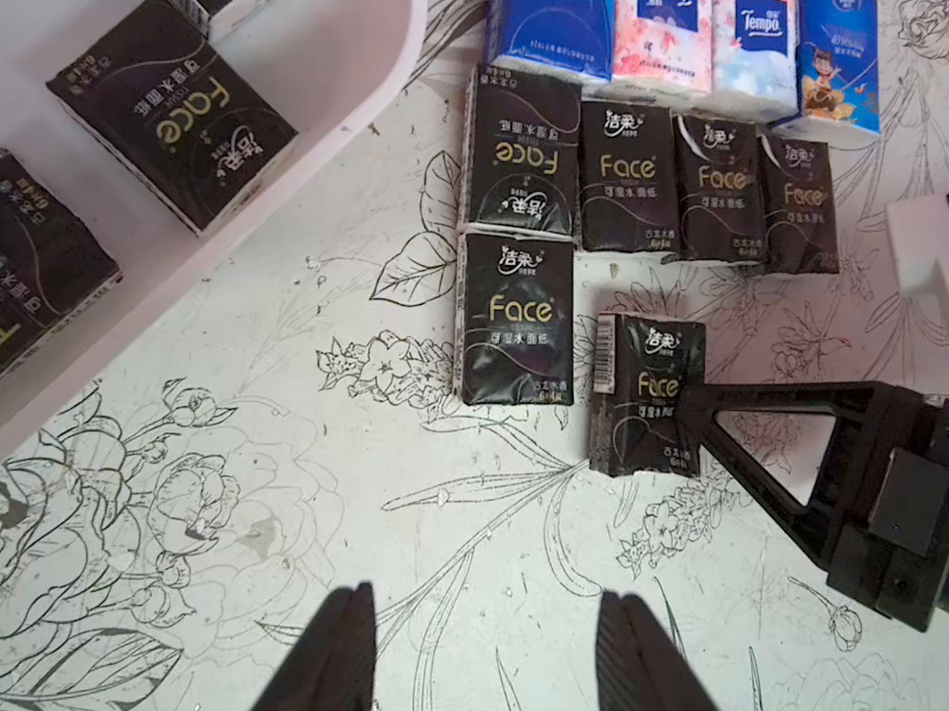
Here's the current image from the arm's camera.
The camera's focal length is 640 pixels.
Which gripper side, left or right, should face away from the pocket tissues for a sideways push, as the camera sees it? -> left
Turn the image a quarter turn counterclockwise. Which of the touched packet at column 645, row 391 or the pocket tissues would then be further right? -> the touched packet
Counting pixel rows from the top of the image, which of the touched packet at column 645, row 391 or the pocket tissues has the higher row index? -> the touched packet
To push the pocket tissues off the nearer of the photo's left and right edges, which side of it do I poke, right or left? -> left
